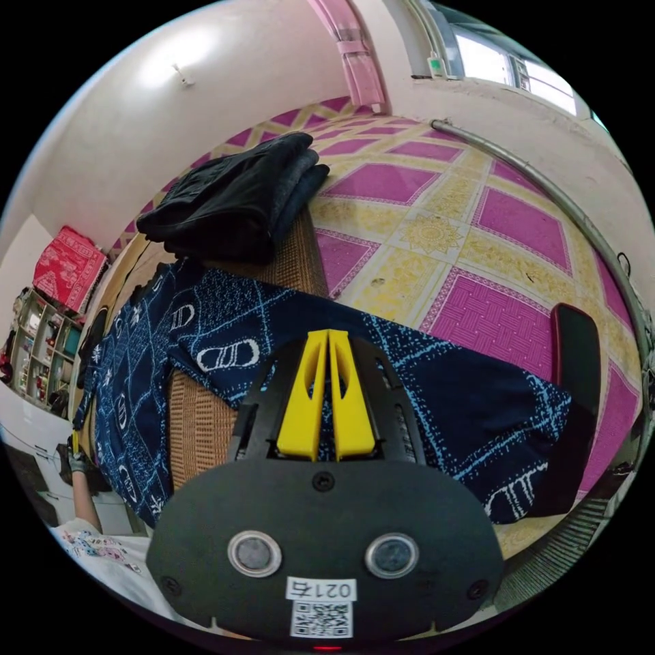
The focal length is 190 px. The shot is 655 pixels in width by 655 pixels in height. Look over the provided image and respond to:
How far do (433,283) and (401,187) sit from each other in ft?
0.74

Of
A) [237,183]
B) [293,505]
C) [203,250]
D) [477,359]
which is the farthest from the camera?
[203,250]

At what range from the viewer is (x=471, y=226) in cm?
20.3

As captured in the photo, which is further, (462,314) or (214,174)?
(214,174)

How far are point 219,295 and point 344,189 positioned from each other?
300mm

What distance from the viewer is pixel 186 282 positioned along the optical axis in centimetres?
29.5

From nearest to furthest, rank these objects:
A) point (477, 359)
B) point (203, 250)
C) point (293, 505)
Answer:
1. point (293, 505)
2. point (477, 359)
3. point (203, 250)

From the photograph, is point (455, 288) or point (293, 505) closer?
point (293, 505)

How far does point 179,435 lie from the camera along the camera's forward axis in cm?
18.8

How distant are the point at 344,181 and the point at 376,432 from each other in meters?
0.44

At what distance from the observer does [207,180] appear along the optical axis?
0.895 feet

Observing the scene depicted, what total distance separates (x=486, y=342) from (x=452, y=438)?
0.312ft

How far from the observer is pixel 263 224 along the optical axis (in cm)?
19.1

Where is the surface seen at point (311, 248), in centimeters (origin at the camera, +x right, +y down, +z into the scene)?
(-2.1, -11.4, 24.7)

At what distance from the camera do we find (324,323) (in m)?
0.19

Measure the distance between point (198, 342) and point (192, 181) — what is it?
1.230 ft

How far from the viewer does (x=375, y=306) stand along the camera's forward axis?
194mm

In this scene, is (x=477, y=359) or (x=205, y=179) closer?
(x=477, y=359)

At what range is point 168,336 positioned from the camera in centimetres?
25.5

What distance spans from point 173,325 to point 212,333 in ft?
0.36

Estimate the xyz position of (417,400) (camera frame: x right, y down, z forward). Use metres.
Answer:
(0.073, 0.054, 0.139)

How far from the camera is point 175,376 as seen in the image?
9.07 inches

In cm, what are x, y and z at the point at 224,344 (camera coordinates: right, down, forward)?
(-12.7, 1.4, 21.8)
